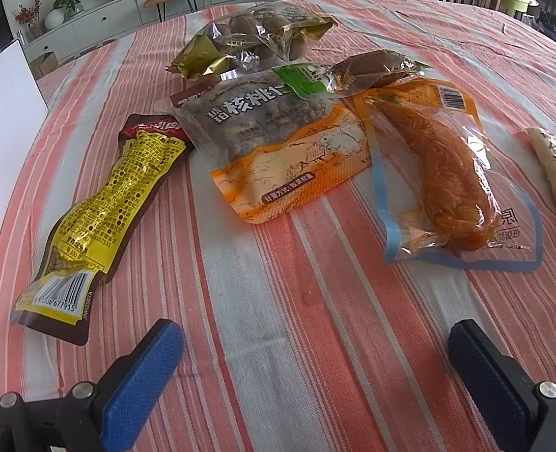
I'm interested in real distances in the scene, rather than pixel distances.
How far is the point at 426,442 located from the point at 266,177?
0.434 ft

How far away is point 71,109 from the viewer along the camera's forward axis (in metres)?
0.258

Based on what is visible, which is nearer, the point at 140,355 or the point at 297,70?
the point at 140,355

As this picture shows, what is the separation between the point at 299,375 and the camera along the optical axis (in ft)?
0.333

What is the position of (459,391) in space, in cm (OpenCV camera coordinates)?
(6.4, 6.1, 8.8)

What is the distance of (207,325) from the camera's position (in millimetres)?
116

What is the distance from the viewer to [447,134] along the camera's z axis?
0.145 m

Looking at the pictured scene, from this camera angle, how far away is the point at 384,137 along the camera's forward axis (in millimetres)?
162

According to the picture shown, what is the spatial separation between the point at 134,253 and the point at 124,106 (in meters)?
0.165

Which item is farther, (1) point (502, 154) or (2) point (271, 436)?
(1) point (502, 154)

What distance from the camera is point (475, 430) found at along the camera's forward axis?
0.078 metres

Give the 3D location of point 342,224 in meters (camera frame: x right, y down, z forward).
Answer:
(0.029, -0.001, 0.139)

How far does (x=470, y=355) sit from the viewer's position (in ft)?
0.268

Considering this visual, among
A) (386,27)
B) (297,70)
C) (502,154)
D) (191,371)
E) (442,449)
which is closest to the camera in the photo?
(442,449)

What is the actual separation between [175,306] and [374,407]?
86 millimetres

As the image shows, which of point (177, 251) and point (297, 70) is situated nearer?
point (177, 251)

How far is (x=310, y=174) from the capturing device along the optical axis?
15.4cm

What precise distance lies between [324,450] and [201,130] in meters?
0.165

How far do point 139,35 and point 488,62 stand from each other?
0.472 metres

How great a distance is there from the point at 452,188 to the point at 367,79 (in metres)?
0.110

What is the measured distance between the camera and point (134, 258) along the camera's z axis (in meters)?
0.139

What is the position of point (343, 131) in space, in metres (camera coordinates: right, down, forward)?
(0.036, -0.054, 0.170)

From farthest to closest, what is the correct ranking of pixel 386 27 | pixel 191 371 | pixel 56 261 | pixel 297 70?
pixel 386 27, pixel 297 70, pixel 56 261, pixel 191 371
